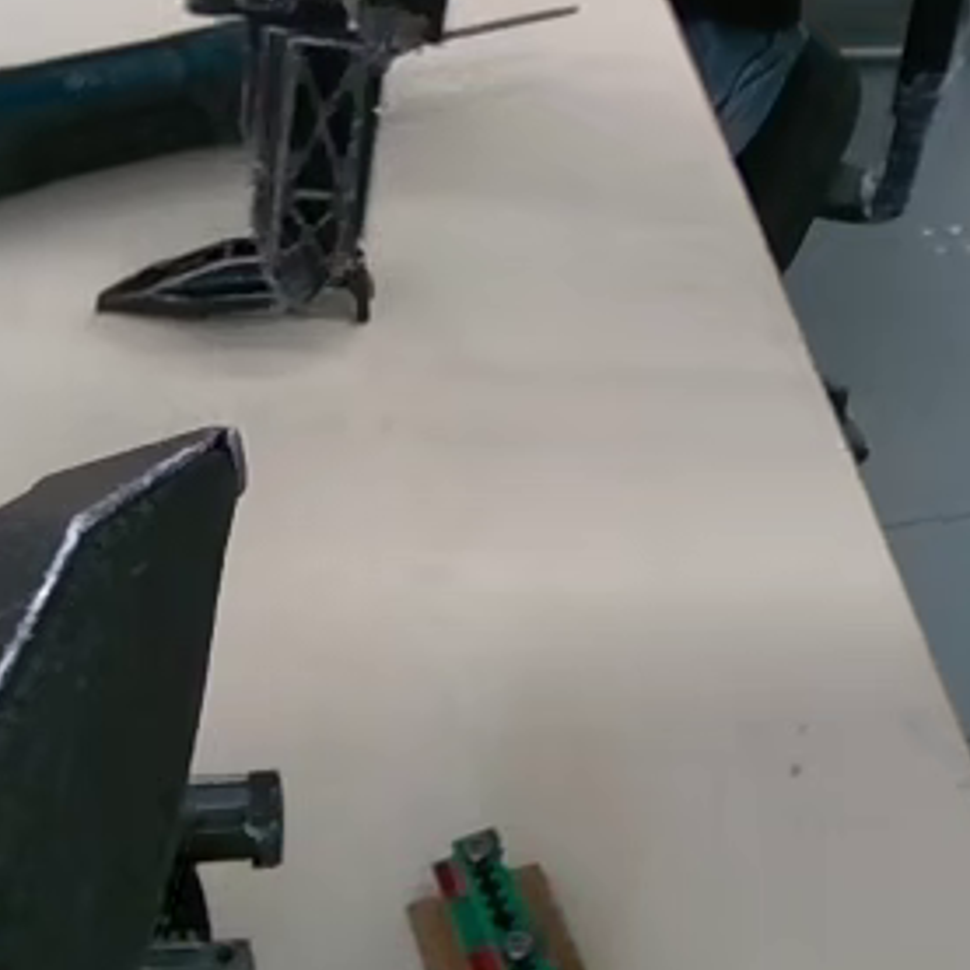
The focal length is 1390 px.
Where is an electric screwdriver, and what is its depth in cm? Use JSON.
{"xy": [12, 134], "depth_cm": 41.8}
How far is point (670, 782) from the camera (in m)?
0.29
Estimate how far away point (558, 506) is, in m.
0.35
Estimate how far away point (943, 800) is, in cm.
28.7
